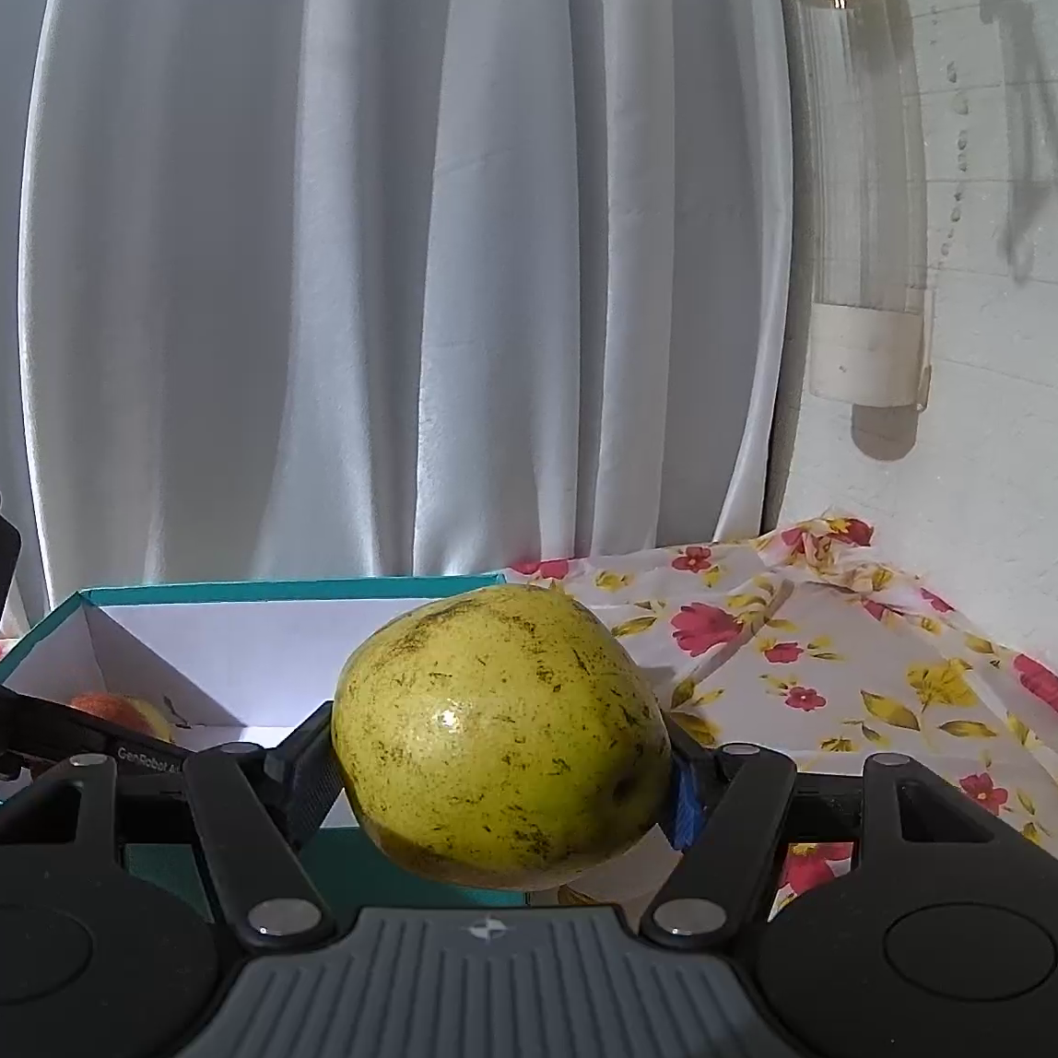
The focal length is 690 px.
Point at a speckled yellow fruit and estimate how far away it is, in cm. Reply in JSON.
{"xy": [497, 742], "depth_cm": 9.3}
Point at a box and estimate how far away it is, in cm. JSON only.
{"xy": [257, 590], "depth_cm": 40.5}
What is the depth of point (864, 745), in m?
0.393
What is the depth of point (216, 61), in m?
0.411
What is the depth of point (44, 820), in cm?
6.9
